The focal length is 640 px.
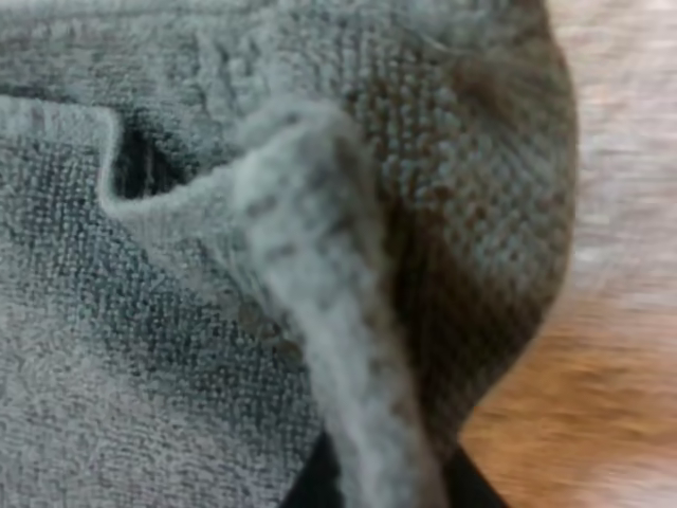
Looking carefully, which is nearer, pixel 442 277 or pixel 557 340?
pixel 442 277

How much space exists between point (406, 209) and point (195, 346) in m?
0.07

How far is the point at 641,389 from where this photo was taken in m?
0.14

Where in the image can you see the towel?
(318,266)

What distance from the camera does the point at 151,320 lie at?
0.477 ft

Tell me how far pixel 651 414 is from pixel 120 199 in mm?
123

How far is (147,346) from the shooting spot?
0.15 metres

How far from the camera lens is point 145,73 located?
0.13 meters

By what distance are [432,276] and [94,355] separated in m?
0.09

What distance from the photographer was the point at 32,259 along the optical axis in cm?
14.8

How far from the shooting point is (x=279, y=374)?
144mm

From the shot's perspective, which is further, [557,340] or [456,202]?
[557,340]

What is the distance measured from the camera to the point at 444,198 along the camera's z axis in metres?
0.11

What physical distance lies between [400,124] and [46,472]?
0.13 meters

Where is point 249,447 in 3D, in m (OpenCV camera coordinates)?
(-0.022, 0.042, 0.148)

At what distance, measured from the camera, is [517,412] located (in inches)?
5.80

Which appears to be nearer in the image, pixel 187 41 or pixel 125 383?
pixel 187 41

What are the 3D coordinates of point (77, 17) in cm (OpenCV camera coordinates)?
(-5.5, -5.1, 13.4)
